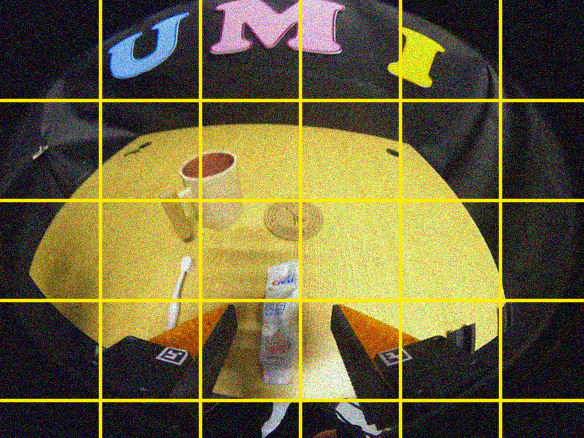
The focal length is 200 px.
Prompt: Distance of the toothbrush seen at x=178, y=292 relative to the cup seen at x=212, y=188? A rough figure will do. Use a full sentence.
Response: The Euclidean distance from the cup seen at x=212, y=188 to the toothbrush seen at x=178, y=292 measures 15 centimeters.

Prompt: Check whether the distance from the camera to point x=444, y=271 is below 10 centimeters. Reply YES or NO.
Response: NO

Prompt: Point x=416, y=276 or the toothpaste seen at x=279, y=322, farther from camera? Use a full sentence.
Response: Between point x=416, y=276 and the toothpaste seen at x=279, y=322, the greater distance from the camera belongs to point x=416, y=276.

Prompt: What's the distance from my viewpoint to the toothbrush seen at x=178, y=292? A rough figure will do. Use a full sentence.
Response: From the viewpoint of this photo, the toothbrush seen at x=178, y=292 is 19 centimeters away.

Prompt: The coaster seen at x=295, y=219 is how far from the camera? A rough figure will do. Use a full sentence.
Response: The camera sees the coaster seen at x=295, y=219 at a depth of 29 centimeters.

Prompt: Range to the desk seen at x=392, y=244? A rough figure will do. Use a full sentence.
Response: The estimated depth of the desk seen at x=392, y=244 from the camera is 27 centimeters.

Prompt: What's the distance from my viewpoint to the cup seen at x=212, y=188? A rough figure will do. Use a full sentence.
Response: The cup seen at x=212, y=188 has a depth from the camera of 21 centimeters.

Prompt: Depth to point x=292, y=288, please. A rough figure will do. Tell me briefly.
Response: Point x=292, y=288 has a depth from the camera of 18 centimeters.

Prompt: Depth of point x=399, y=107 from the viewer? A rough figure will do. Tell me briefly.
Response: Point x=399, y=107 is at a depth of 48 centimeters.

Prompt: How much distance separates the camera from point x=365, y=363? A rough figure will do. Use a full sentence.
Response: Seen from the camera, point x=365, y=363 lies at a depth of 6 centimeters.

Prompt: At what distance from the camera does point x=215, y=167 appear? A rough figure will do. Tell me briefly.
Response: The camera sees point x=215, y=167 at a depth of 26 centimeters.

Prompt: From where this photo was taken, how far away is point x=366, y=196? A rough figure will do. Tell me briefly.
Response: In camera coordinates, point x=366, y=196 has a depth of 34 centimeters.

